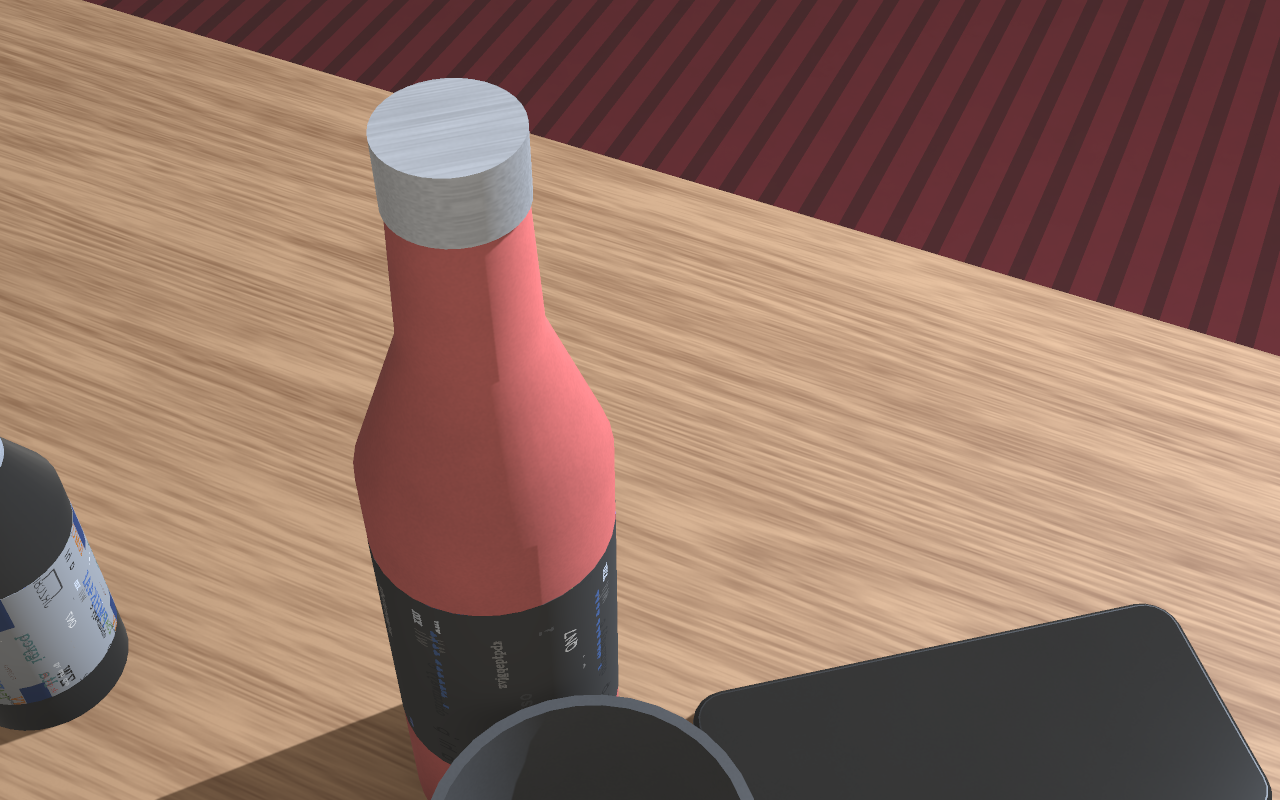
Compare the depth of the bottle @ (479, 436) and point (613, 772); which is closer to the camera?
The bottle @ (479, 436).

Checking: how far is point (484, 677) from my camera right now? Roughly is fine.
0.37 meters.

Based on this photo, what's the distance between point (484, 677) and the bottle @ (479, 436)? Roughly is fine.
0.08 meters.

